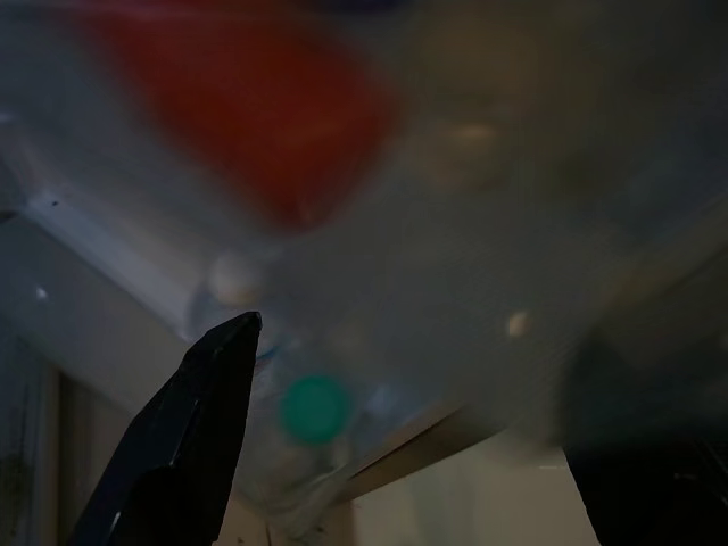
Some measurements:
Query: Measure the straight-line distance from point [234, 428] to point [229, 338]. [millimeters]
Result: 18 mm
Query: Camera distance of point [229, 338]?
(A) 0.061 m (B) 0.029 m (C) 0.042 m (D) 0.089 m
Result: (D)
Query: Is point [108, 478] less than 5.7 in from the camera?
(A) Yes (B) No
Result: (A)
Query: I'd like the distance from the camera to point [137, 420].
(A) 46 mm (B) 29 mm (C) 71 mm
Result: (C)
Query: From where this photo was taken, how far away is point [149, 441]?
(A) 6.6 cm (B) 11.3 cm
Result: (A)
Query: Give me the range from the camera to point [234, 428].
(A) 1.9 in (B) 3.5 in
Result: (B)
